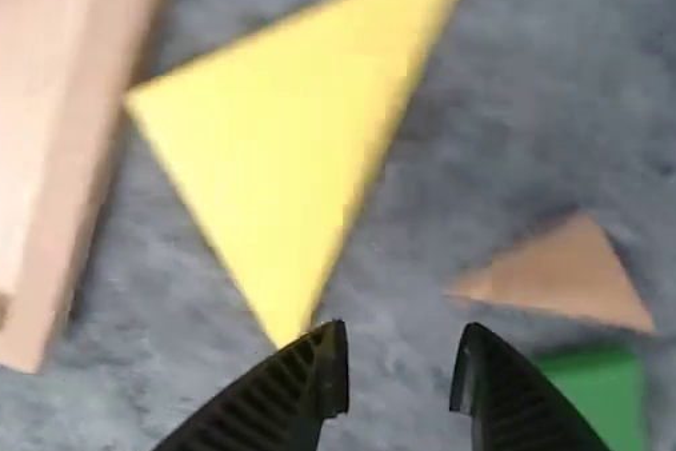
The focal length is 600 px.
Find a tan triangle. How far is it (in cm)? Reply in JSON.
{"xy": [555, 276], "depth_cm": 13.6}
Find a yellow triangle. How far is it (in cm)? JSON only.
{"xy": [294, 154], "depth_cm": 13.0}
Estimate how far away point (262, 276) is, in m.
0.14
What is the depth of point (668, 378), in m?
0.15
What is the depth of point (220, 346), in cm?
15.3
